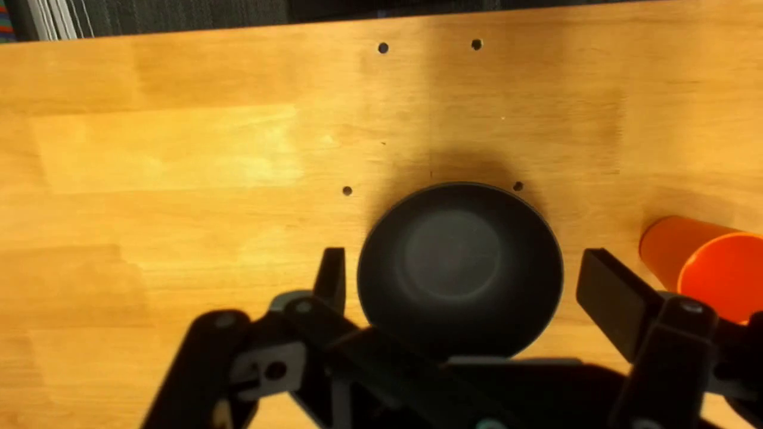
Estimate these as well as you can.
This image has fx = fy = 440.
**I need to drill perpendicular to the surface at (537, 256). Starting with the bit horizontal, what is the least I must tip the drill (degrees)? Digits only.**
24

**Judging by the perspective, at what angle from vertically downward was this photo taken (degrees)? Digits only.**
16

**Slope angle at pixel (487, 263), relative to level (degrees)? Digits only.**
2

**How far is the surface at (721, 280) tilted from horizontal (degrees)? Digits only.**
81

